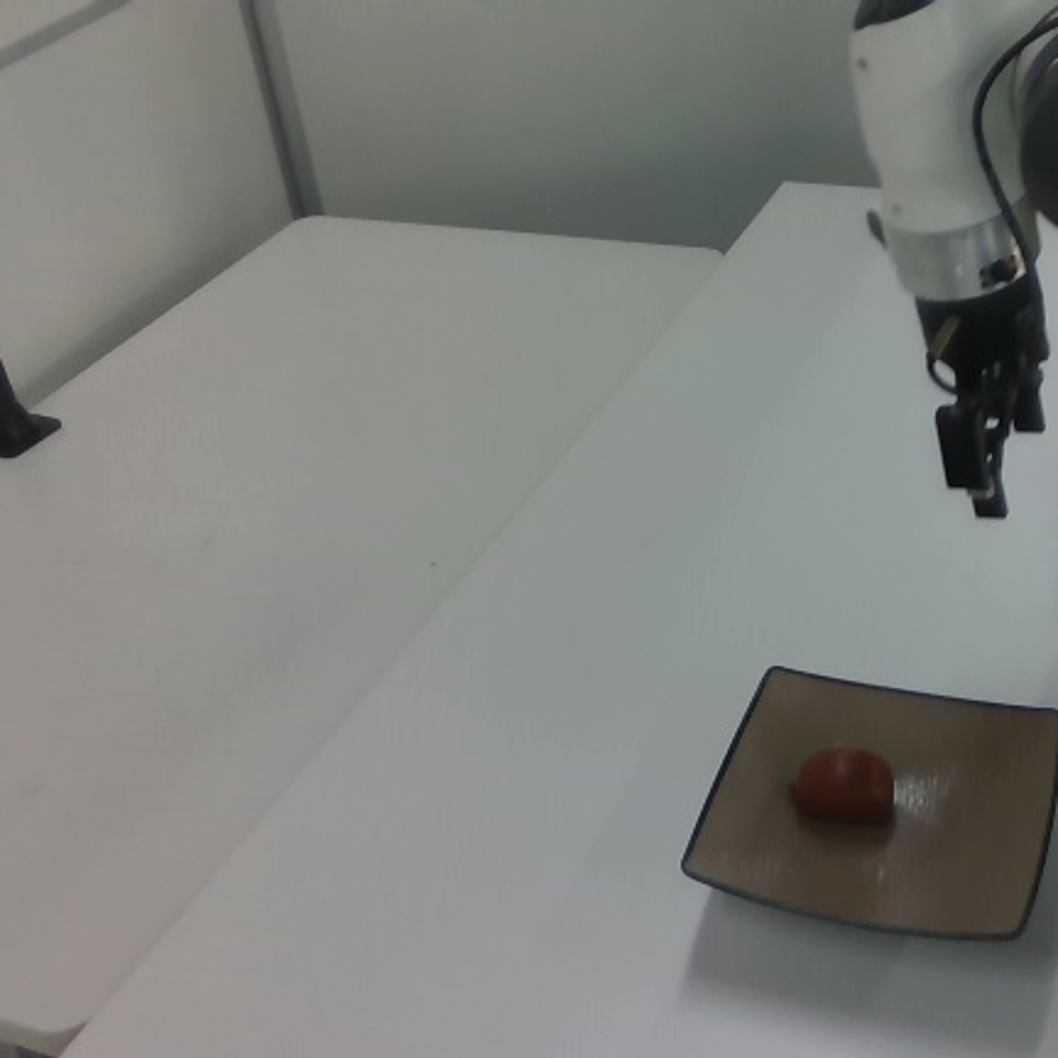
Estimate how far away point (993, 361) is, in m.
0.929
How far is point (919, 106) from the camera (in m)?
0.814
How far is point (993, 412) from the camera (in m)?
0.961
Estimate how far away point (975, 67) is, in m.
0.805
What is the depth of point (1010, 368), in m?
0.975
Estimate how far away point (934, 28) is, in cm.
78.9
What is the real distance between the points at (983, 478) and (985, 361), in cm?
7.4
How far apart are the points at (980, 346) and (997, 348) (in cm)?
1.1
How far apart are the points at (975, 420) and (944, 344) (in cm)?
5.2
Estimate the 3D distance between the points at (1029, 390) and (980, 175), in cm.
22.2
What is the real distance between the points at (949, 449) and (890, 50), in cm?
25.3
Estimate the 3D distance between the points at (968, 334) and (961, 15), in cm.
19.7
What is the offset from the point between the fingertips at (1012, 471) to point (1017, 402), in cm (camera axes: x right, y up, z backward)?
0.6, 4.9, -1.2
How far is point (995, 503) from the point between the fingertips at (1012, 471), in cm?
5.5
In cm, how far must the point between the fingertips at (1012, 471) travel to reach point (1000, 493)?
5.5
